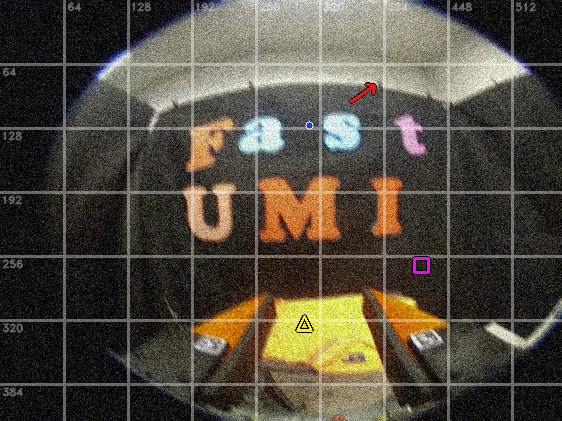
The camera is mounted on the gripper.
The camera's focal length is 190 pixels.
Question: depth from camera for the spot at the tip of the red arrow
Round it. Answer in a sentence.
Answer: Its depth is about 97 centimetres.

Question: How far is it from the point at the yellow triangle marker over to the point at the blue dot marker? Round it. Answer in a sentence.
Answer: I'd say 99 centimetres.

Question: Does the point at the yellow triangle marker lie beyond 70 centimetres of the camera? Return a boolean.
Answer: False

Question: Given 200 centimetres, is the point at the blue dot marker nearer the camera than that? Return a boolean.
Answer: True

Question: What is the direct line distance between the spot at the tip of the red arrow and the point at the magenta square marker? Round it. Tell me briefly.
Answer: Looks like 143 centimetres.

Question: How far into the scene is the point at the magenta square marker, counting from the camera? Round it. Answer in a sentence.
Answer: The point at the magenta square marker sits about 80 centimetres away.

